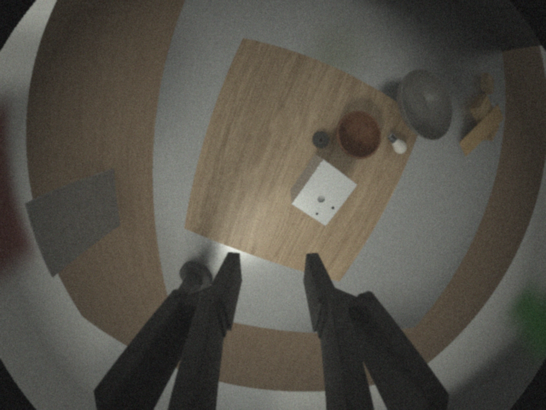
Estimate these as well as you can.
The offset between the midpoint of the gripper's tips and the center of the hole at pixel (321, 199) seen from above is 6.6 cm.
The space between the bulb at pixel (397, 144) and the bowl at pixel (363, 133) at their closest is 3.1 cm.
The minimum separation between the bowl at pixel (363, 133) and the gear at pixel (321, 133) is 1.4 cm.
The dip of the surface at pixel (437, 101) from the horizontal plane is 57°.
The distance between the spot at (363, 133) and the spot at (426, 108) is 17.6 cm.
